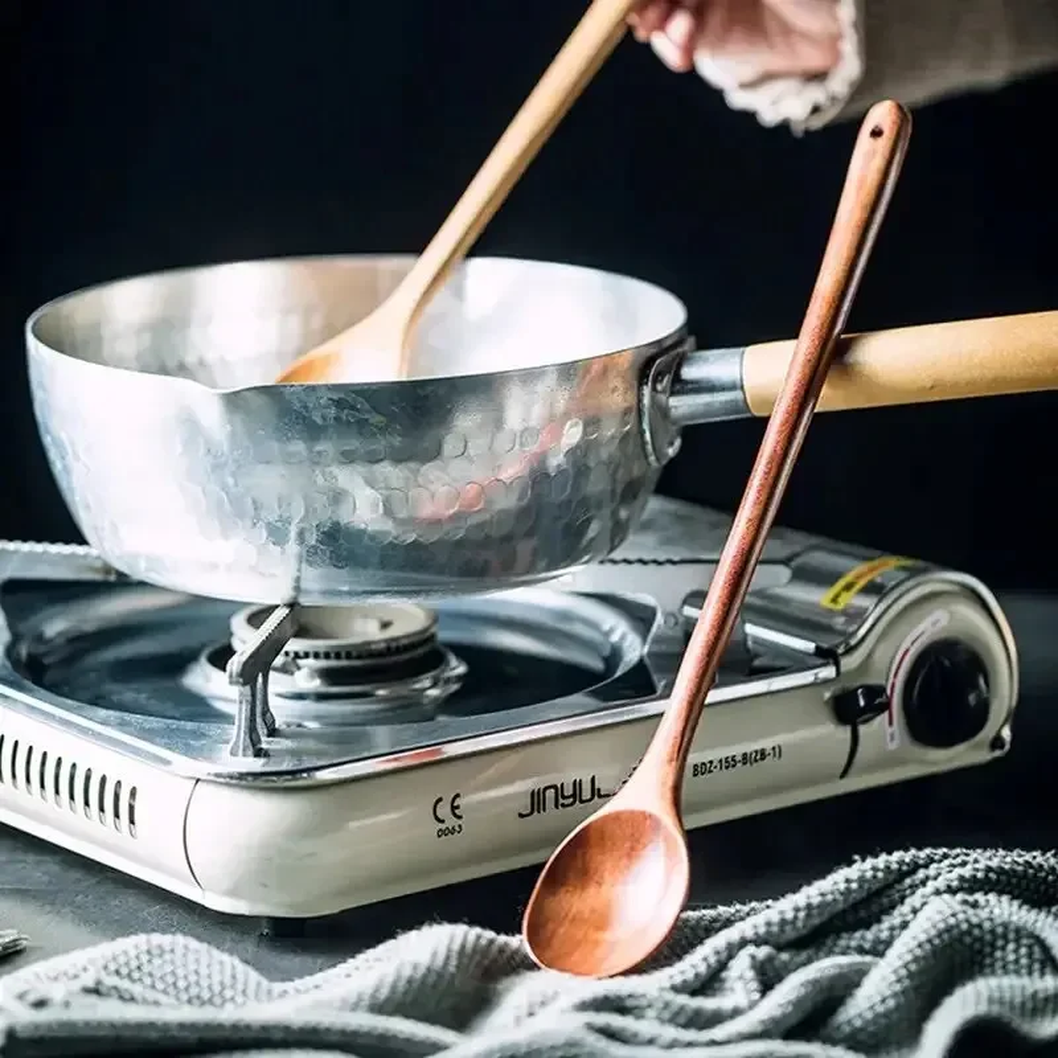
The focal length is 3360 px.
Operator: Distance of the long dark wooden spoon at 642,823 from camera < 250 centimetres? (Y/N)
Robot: Y.
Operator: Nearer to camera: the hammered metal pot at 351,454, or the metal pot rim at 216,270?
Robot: The closer one is the hammered metal pot.
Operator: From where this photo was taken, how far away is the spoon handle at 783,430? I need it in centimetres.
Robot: About 111.3 centimetres.
